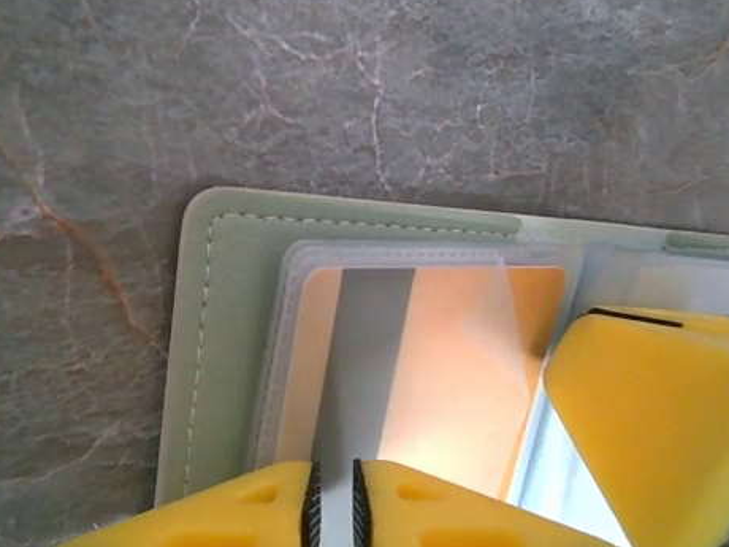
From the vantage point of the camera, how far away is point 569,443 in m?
0.132

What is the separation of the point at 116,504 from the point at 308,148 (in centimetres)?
5.9

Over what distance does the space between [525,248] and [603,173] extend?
0.025 m

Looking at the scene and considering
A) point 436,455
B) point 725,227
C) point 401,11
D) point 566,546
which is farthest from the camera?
point 725,227

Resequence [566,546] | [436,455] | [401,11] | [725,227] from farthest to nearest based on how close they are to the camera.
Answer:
[725,227] → [436,455] → [401,11] → [566,546]

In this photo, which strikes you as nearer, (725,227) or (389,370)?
(389,370)

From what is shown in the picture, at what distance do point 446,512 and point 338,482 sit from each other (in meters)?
0.032

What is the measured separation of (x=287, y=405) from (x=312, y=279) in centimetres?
2.0

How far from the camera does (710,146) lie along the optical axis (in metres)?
0.136

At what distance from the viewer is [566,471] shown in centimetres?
13.6

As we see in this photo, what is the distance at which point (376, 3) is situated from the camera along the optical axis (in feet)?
0.282

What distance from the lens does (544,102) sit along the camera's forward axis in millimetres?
107

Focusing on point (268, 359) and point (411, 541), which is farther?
point (268, 359)

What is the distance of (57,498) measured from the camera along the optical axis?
0.281 feet

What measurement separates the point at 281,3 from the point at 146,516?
0.065 metres

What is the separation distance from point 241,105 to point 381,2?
0.025 meters

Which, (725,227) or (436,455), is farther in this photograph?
(725,227)

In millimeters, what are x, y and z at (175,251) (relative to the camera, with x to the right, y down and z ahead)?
(-26, -3, 83)

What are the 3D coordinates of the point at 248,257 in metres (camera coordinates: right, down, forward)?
(-0.016, -0.002, 0.087)

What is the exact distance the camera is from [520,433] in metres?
0.123

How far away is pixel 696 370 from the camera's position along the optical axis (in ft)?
0.288

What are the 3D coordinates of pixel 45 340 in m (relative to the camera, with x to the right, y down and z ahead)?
(-0.041, 0.009, 0.078)

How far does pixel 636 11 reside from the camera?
4.40 inches
